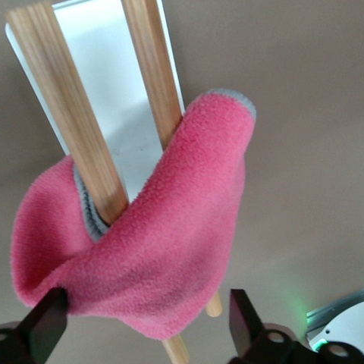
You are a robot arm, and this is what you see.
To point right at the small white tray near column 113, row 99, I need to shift three centimetres to the left and twelve centimetres up.
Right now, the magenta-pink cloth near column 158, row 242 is four centimetres from the gripper tips.
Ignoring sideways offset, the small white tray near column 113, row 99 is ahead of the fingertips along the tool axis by eight centimetres.
